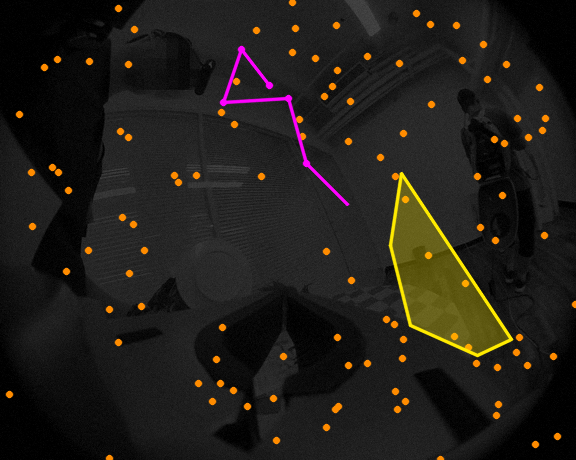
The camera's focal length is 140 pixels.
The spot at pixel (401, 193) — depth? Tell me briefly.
177 cm, roughly.
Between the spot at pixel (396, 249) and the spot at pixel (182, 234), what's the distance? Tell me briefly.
Around 272 cm, point to point.
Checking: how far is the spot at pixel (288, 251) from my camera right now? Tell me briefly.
About 95 cm from the camera.
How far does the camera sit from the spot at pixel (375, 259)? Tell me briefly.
I'd estimate 191 cm.
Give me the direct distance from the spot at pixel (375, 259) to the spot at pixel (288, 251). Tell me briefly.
About 174 cm, straight-line.
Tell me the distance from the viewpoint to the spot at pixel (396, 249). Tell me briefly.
Approximately 191 cm.
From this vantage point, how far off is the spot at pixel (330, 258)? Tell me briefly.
Looks like 120 cm.
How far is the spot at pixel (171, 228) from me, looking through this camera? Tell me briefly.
It's about 55 cm away.
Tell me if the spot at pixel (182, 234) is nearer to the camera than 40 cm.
No
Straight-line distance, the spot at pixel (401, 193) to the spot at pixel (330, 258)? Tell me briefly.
About 175 cm, straight-line.
